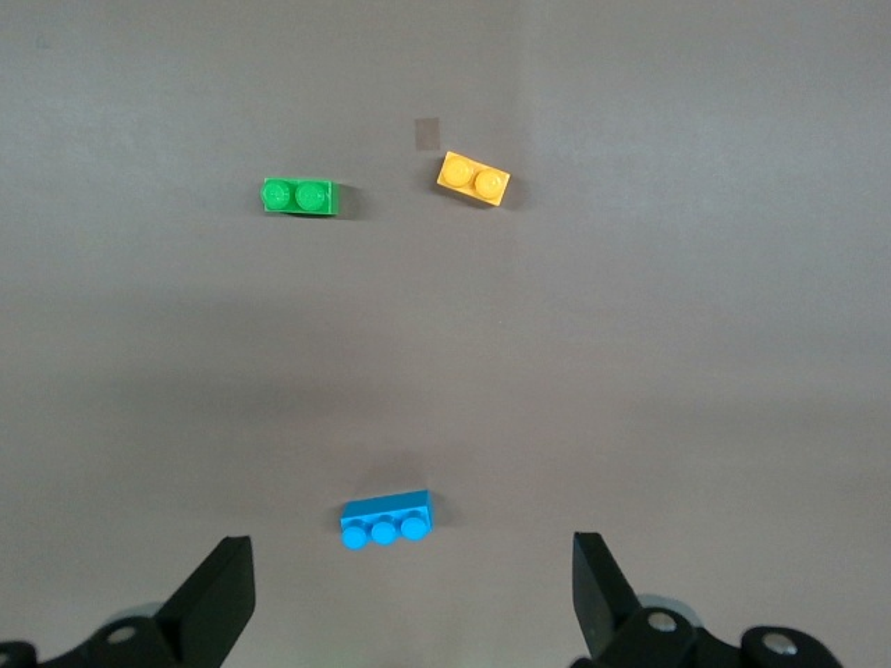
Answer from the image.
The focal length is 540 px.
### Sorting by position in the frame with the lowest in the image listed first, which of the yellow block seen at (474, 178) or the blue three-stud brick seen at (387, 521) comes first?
The blue three-stud brick.

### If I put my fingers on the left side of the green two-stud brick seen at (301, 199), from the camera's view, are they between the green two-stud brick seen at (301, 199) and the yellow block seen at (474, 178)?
No.

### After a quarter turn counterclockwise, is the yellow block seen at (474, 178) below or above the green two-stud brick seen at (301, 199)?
Above.

